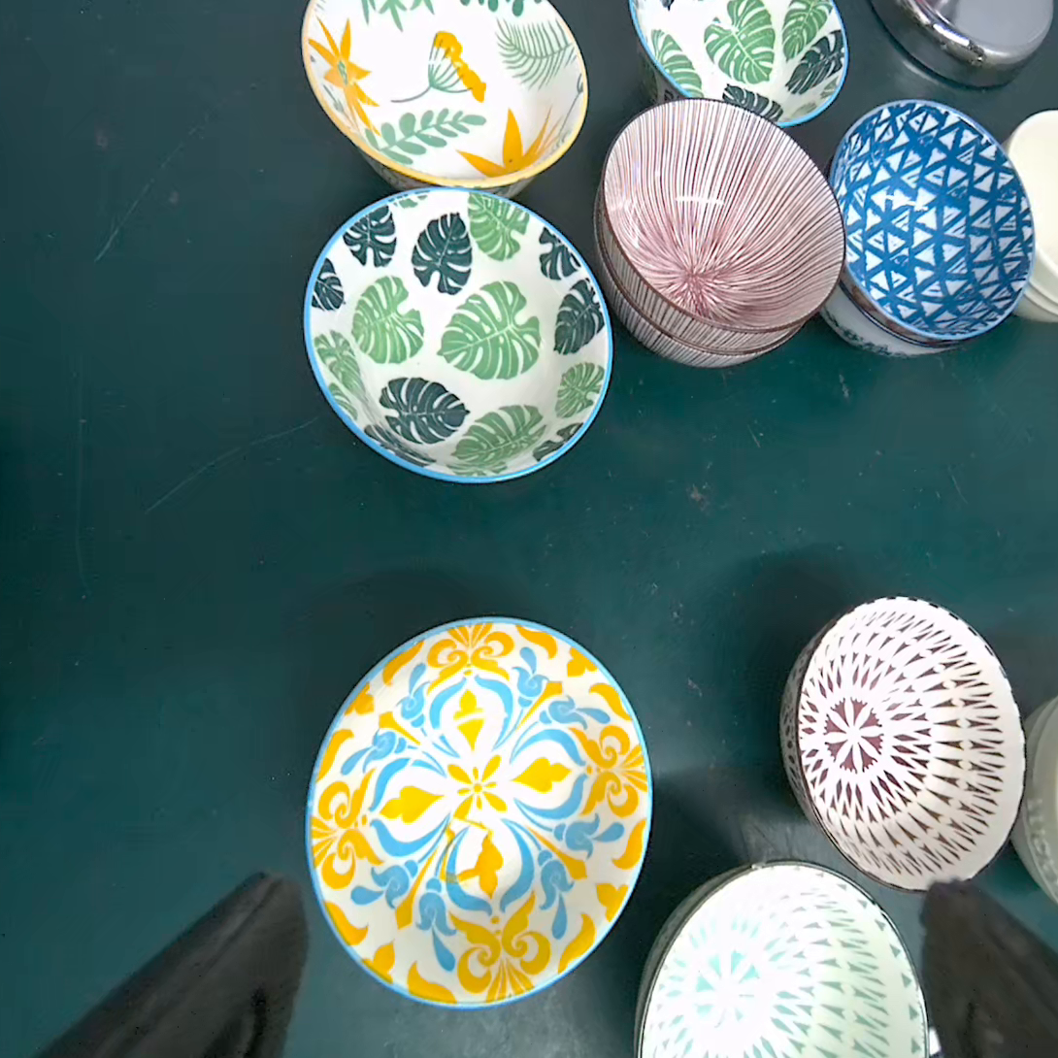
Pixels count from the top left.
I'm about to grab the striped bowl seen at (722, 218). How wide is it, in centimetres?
11.2
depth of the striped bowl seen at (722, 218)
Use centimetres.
32.9
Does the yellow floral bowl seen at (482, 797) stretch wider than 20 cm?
Nope.
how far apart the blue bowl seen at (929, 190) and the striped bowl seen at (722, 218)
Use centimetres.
12.5
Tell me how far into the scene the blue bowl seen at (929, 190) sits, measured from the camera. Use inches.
14.1
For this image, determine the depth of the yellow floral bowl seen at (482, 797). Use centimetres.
26.8
